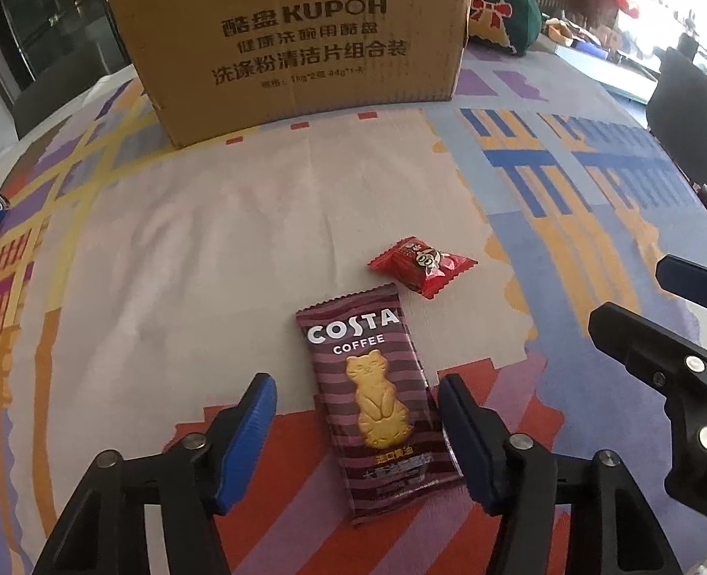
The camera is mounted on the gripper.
Input: Is it the cardboard box seen at [303, 41] or the maroon Costa Coffee biscuit packet seen at [379, 415] that's closer to the camera?
Output: the maroon Costa Coffee biscuit packet
Input: Range to the small red candy wrapper seen at [422, 267]? Roughly is fine.
Output: about 13cm
Input: Check which of the spot at pixel [140, 261] and the spot at pixel [477, 140] is farther from the camera.
Output: the spot at pixel [477, 140]
